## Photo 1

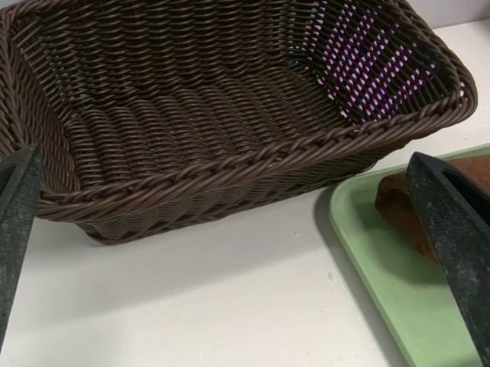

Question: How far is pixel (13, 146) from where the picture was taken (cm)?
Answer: 26.0 centimetres.

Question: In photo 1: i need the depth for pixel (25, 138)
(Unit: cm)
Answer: 27.4 centimetres.

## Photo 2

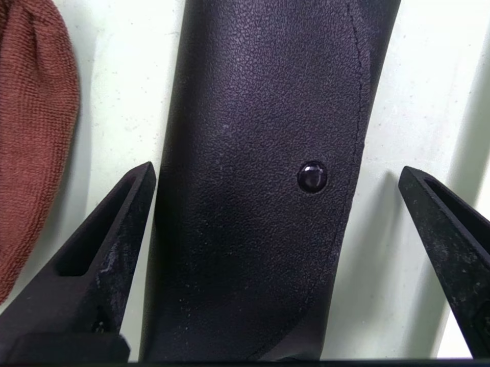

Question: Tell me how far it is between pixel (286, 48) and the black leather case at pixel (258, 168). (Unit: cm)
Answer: 3.6 centimetres.

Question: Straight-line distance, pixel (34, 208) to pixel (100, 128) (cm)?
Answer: 4.1 centimetres.

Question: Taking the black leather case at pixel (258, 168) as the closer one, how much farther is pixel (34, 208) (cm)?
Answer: 2.1 centimetres.

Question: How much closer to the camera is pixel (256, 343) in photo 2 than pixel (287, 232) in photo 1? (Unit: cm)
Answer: 25.4 centimetres.

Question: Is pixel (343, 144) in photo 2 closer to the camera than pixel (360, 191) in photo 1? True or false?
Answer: True.

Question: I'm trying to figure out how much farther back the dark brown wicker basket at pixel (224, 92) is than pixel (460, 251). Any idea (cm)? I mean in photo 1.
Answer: 33.0 centimetres.

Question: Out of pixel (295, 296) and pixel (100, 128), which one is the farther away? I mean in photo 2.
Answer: Pixel (100, 128).

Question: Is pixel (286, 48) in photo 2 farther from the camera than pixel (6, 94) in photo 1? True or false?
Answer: False.

